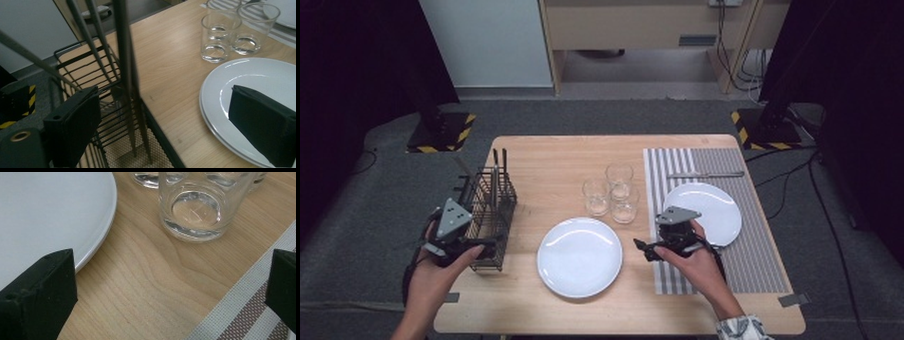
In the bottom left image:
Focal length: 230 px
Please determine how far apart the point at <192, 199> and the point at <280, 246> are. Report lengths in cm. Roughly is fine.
9 cm
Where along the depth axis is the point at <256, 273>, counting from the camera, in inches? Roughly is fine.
7 in
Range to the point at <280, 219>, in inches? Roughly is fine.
8 in
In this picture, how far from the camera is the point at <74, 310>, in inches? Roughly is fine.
6 in
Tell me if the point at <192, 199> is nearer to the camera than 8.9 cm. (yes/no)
no
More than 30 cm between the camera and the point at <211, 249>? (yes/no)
no
